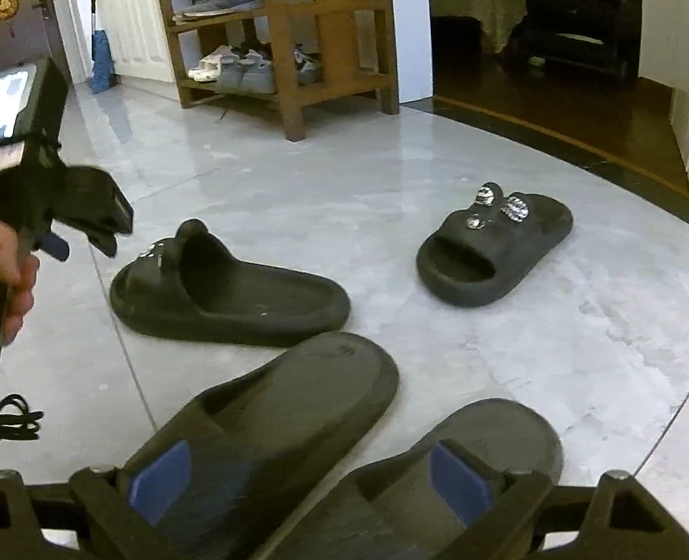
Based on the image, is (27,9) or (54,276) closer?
(54,276)

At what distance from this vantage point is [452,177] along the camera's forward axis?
2.228ft

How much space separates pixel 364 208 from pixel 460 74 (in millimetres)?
1074

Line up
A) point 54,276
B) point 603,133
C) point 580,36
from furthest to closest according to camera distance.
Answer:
1. point 580,36
2. point 603,133
3. point 54,276

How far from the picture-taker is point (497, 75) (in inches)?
55.70

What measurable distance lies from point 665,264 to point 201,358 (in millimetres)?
563

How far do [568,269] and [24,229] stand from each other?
508 millimetres

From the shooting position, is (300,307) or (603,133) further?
(603,133)

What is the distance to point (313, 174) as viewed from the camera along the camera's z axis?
0.720 meters

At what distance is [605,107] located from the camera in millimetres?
1137

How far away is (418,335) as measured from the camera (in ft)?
1.313

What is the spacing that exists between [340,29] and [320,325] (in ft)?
2.276

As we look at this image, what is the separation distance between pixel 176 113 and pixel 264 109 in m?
0.336

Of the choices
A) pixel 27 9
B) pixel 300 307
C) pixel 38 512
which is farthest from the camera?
pixel 27 9

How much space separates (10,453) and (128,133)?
1.091 m

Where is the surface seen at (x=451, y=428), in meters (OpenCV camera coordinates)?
(0.074, 0.099, 0.289)

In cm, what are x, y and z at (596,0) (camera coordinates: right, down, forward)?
(107.0, -121.3, 140.4)

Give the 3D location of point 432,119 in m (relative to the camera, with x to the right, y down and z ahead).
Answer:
(0.197, -0.358, 0.947)

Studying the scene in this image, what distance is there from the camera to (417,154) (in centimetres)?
76.7

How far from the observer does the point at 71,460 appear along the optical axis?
30.0cm

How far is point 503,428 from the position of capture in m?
0.285

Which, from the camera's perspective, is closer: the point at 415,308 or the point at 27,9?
the point at 415,308

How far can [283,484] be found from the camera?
259 mm
